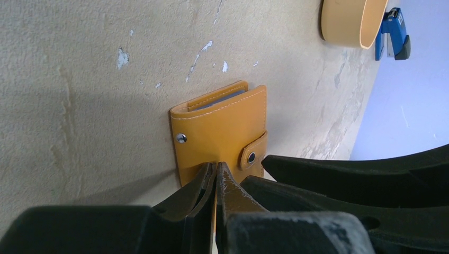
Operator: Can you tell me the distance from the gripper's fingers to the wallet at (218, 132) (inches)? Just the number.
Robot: 0.9
